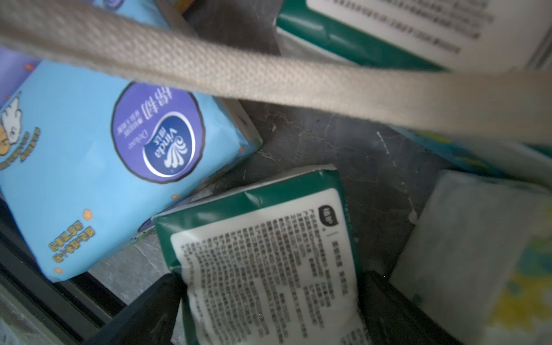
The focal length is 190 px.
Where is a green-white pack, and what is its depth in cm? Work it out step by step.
Position in the image: (269, 254)
Edge pixels: (187, 290), (355, 251)
Apparent size = √((355 − 187)² + (290 − 251)²) = 172 px
Real size ≈ 7.9 cm
Depth = focal length × real size / apparent size = 190 × 7.9 / 172 = 8.7 cm
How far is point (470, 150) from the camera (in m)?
0.087
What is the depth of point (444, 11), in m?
0.062
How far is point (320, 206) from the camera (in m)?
0.086
